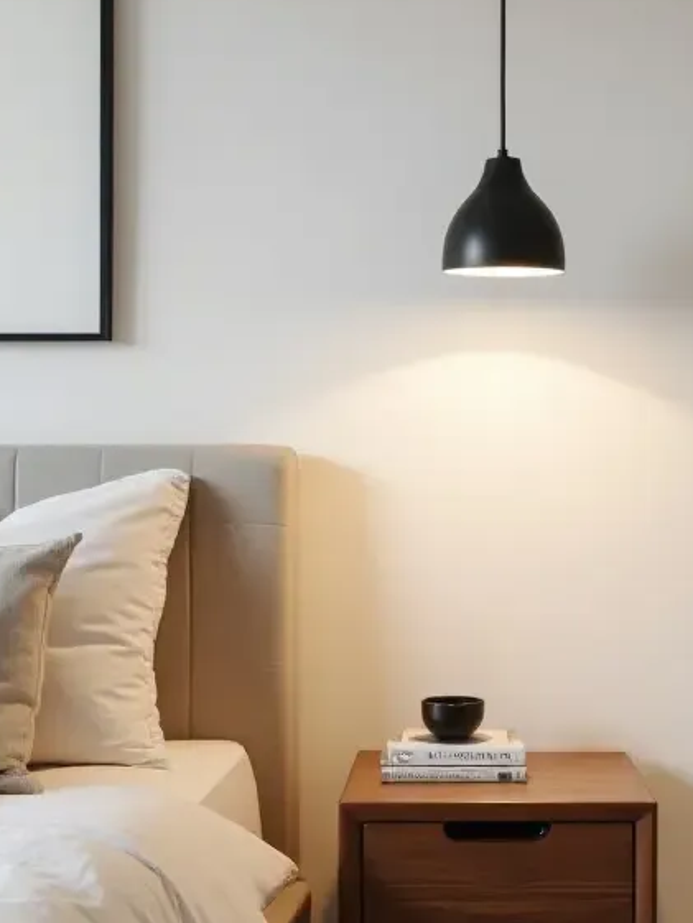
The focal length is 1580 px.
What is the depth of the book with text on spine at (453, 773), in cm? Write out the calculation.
Edges: (380, 773), (526, 774)
Physical span ≈ 22.7 cm
Span in the image = √((526 - 380)² + (774 - 773)²) = 146 px
Distance from the camera = focal length × physical span / span in the image = 1580 × 22.7 / 146 = 245.7 cm
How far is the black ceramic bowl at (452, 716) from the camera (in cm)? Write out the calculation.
Edges: (421, 715), (484, 715)
Physical span ≈ 10.0 cm
Span in the image = 484 - 421 = 63 px
Distance from the camera = focal length × physical span / span in the image = 1580 × 10.0 / 63 = 250.8 cm
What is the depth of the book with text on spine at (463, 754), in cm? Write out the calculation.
Edges: (384, 747), (525, 749)
Physical span ≈ 21.9 cm
Span in the image = √((525 - 384)² + (749 - 747)²) = 141 px
Distance from the camera = focal length × physical span / span in the image = 1580 × 21.9 / 141 = 245.4 cm
